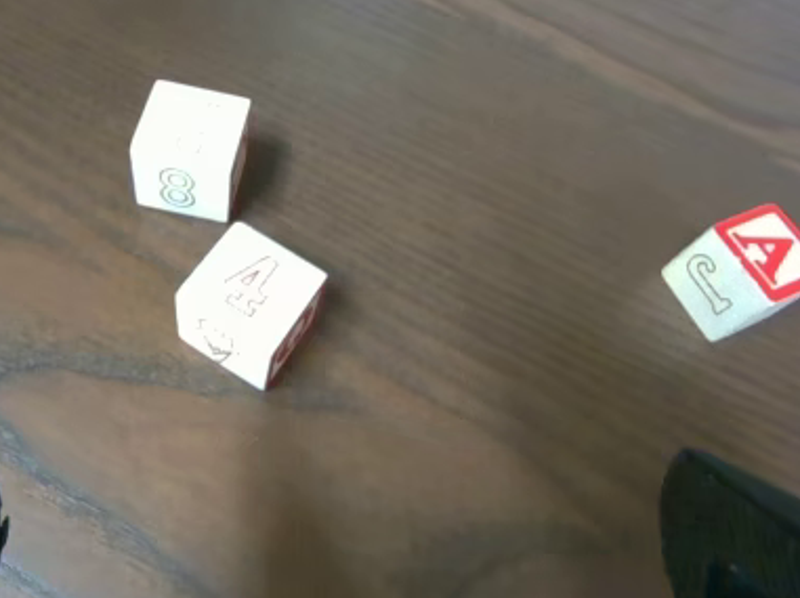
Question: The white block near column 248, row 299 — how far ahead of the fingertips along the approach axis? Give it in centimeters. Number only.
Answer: 8

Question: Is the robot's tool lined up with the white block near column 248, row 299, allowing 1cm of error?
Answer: no

